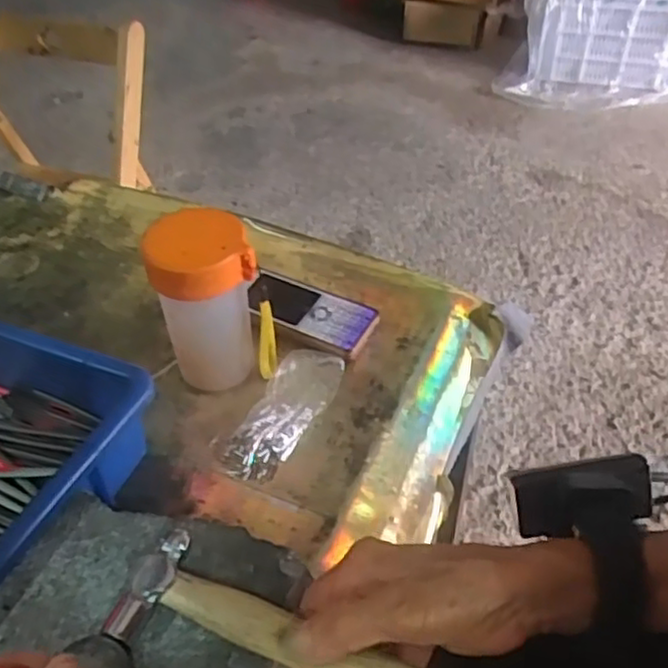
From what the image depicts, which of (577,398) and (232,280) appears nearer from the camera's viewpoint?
(232,280)

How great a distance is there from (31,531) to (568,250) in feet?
4.32

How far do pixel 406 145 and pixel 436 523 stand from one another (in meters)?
1.47

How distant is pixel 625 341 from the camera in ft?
4.26

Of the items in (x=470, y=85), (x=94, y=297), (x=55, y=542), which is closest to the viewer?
(x=55, y=542)

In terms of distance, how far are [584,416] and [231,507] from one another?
877mm

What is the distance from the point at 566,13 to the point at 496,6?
316 millimetres

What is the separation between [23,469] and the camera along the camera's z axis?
43.7 cm

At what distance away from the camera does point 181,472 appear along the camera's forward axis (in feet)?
1.57

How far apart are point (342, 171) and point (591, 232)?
1.981ft

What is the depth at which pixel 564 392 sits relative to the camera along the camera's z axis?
3.991 ft

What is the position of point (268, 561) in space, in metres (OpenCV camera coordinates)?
(-0.036, 0.123, 0.375)

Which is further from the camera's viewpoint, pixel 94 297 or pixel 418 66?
pixel 418 66

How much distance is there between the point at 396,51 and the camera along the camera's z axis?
7.174ft

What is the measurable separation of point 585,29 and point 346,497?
1.83 metres

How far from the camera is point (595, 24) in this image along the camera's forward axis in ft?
6.14

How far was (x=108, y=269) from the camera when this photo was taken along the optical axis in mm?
634

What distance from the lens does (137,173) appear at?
118.2 cm

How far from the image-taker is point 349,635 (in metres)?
0.31

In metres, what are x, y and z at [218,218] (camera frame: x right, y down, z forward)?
(-0.079, -0.079, 0.467)

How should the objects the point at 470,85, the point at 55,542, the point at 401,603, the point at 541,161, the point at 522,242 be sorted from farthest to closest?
the point at 470,85, the point at 541,161, the point at 522,242, the point at 55,542, the point at 401,603

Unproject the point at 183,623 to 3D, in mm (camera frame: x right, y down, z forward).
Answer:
(-76, 145, 348)
